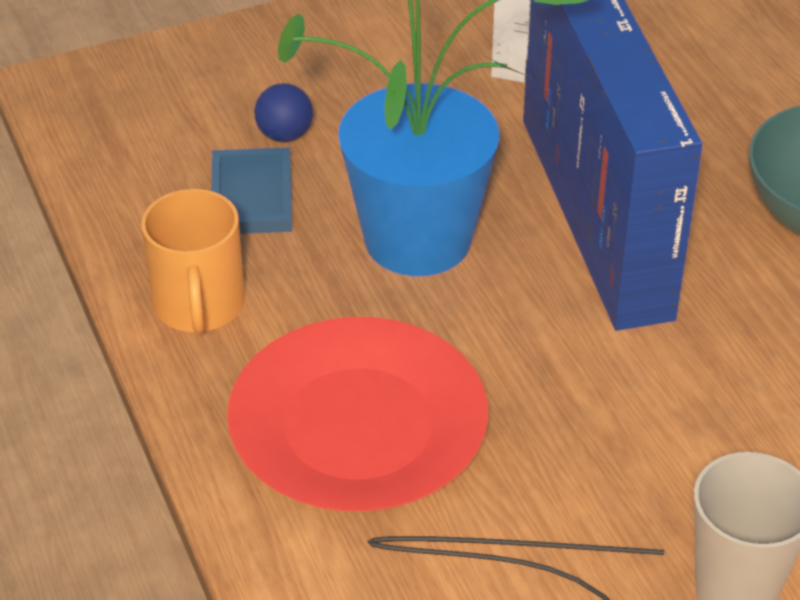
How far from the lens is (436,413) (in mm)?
1500

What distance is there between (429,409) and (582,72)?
12.41 inches

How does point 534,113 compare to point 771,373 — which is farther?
point 534,113

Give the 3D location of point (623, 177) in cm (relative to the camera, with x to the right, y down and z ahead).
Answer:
(18.2, -10.0, 147.6)

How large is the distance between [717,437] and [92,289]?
1.839 feet

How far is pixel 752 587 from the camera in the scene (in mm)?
1314

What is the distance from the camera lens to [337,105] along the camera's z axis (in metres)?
1.80

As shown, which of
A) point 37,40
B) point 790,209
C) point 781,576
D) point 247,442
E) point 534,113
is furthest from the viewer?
point 37,40

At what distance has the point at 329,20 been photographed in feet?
6.23

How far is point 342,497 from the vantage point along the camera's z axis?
1425 mm

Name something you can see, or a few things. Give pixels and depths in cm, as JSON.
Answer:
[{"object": "box", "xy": [613, 153], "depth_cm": 149.3}, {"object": "mug", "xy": [198, 275], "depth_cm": 151.1}]

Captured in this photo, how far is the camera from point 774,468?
1.33m

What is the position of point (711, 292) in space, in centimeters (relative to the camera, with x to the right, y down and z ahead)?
(27.6, -0.7, 160.9)

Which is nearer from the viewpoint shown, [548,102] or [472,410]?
[472,410]

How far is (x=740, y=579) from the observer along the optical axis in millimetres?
1308

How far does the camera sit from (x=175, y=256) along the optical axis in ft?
4.97

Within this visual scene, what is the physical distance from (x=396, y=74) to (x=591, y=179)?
0.20 m

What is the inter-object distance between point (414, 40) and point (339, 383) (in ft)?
0.96
